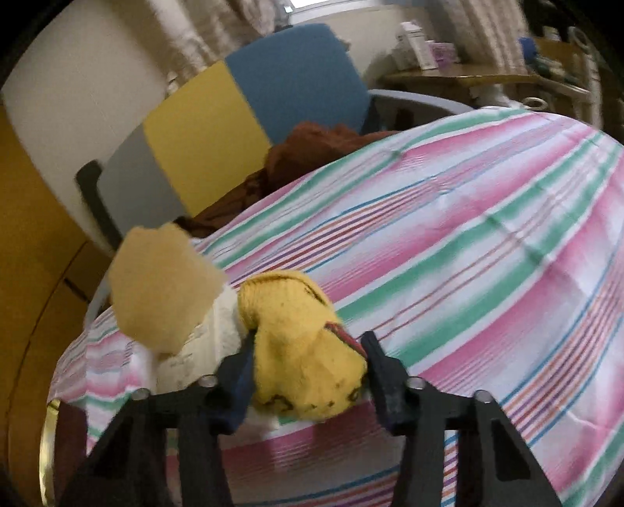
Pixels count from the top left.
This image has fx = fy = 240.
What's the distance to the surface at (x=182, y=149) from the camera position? 650 mm
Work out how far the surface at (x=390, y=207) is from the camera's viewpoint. 184 mm
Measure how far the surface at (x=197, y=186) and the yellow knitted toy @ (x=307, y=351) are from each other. 814 mm
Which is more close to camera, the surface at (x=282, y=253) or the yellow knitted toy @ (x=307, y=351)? The yellow knitted toy @ (x=307, y=351)
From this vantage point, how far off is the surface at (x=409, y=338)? 119 mm
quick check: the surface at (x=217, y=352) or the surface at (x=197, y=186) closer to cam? The surface at (x=217, y=352)
